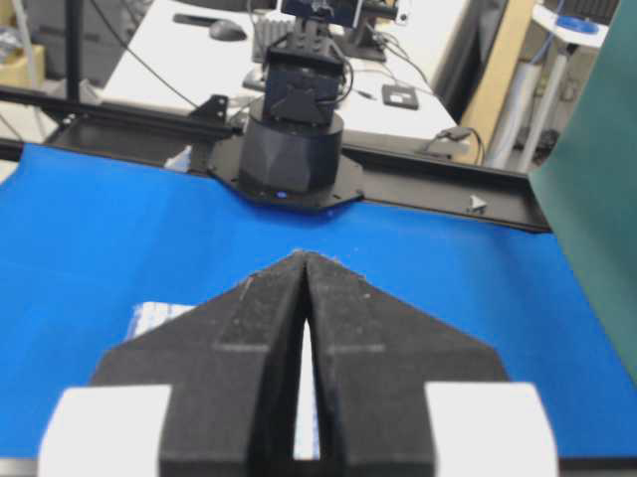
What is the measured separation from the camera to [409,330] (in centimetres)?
9.7

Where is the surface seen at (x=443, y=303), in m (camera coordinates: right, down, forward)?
(0.131, 0.057, 0.657)

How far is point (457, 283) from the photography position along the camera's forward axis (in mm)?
692

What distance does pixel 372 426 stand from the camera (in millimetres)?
79

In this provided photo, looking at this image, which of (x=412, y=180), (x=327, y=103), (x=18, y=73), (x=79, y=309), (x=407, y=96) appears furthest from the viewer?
(x=18, y=73)

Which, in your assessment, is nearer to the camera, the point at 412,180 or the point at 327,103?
the point at 327,103

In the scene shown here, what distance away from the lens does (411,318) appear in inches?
4.03

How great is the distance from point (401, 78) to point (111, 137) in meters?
0.703

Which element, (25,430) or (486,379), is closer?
(486,379)

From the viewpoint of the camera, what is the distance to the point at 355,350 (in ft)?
0.297

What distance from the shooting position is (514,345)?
2.023 ft

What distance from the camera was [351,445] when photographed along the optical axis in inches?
3.00

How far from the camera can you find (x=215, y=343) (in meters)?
0.094

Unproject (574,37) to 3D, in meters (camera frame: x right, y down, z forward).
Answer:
(0.888, -0.719, 2.202)

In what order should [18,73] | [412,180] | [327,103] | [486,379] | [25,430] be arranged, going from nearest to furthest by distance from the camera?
[486,379]
[25,430]
[327,103]
[412,180]
[18,73]

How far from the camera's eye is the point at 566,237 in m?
0.691

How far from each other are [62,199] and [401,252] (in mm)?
381

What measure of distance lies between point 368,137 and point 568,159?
430 millimetres

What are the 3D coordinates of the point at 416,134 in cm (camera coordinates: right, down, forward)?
(17.2, -19.1, 108.7)

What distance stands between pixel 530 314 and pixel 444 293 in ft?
0.292

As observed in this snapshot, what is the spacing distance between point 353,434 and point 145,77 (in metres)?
1.131

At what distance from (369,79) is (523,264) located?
0.689 meters

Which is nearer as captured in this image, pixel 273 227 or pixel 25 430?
pixel 25 430
